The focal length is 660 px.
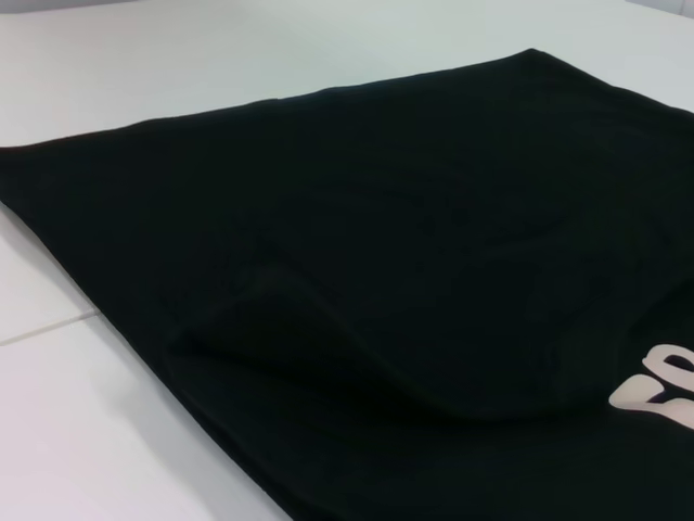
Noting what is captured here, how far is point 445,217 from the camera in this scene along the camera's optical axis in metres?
0.40

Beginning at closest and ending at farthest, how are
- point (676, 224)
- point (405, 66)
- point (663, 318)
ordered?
point (663, 318), point (676, 224), point (405, 66)

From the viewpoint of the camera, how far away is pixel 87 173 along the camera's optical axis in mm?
421

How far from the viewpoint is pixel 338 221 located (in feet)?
1.28

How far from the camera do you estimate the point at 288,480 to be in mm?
235

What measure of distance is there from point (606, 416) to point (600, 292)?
0.291 feet

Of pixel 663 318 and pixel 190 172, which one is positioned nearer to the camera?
pixel 663 318

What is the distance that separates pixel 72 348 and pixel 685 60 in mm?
654

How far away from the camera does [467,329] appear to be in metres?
0.32

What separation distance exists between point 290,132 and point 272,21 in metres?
0.29

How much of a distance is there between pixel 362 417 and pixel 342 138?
268 millimetres

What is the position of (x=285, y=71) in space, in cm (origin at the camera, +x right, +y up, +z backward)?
(-4.8, 17.2, -59.1)

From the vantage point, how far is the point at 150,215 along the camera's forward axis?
382 mm

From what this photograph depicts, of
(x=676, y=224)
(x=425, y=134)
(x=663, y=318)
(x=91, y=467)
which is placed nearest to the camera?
(x=91, y=467)

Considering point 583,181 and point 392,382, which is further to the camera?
point 583,181

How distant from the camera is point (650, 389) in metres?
0.29

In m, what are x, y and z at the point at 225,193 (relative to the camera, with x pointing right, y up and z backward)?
(-0.071, 0.044, -0.410)

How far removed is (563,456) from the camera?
25.0cm

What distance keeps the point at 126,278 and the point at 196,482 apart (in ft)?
0.43

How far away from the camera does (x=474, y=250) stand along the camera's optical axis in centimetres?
37.0

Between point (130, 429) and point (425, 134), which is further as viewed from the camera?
point (425, 134)

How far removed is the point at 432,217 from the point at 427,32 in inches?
15.06

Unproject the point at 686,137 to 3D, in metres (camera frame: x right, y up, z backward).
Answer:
(0.264, 0.096, -0.507)
